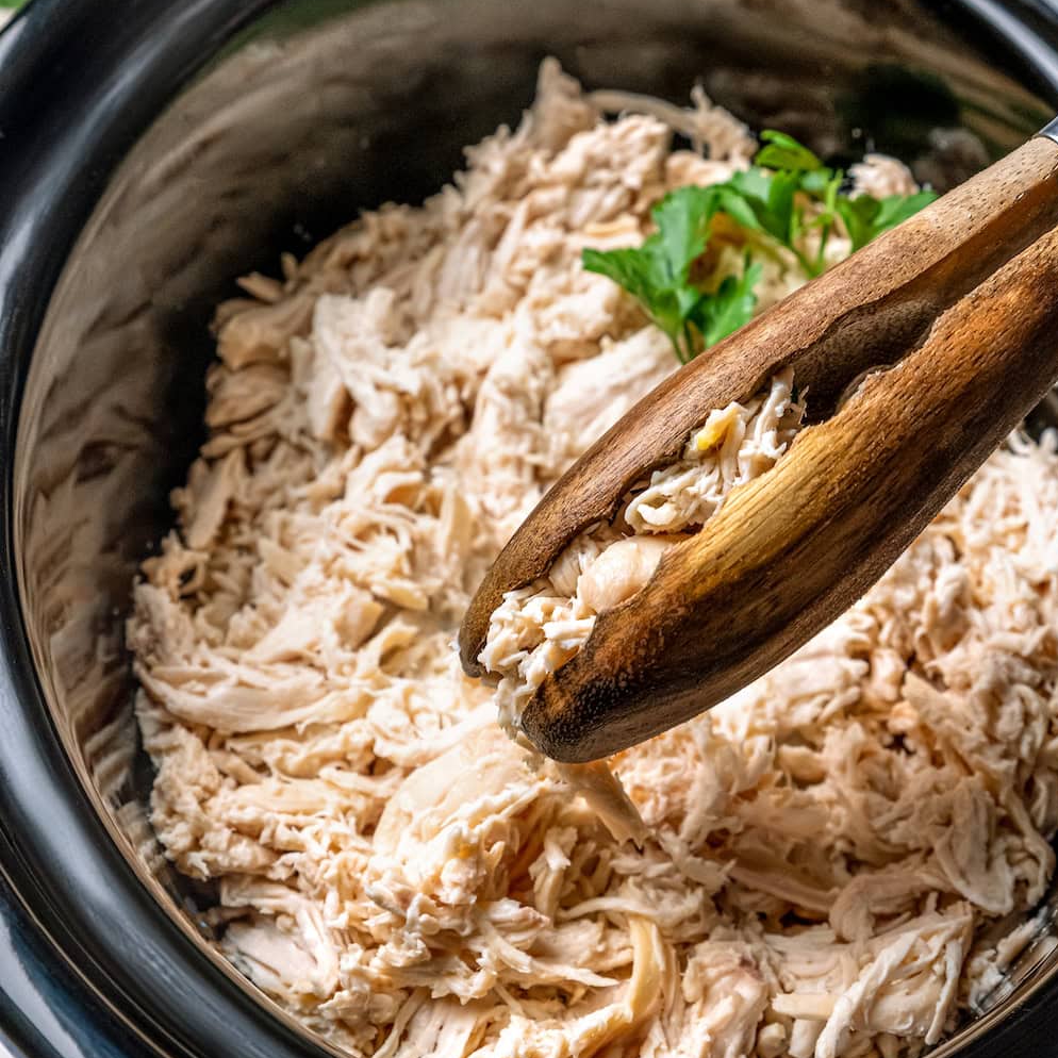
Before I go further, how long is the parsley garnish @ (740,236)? 6.8 centimeters
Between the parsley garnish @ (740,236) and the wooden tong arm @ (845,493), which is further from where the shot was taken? The parsley garnish
